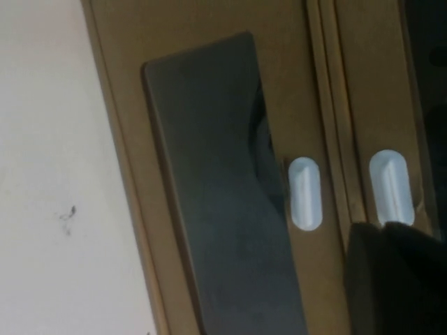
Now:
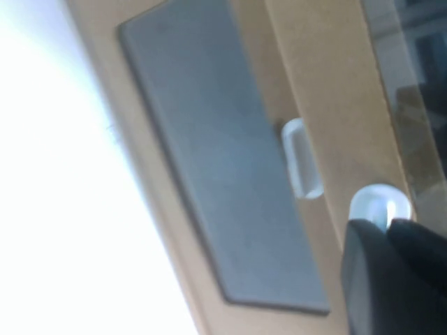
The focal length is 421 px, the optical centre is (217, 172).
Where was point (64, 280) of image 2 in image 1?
out of view
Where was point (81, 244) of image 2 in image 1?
out of view
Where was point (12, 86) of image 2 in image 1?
out of view
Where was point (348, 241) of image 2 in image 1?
on the gripper
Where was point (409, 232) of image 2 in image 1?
on the gripper
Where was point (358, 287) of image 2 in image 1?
on the gripper
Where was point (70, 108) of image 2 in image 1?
[20, 203]
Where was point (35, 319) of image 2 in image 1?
out of view
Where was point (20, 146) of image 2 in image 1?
out of view
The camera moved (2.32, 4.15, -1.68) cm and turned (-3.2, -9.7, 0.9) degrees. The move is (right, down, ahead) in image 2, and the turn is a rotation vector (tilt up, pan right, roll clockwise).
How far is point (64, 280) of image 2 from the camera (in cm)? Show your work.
In image 1: out of view, so can't triangulate
Estimated depth ≈ 22.9 cm
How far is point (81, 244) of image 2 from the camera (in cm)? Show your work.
In image 1: out of view, so can't triangulate
Estimated depth ≈ 23.9 cm
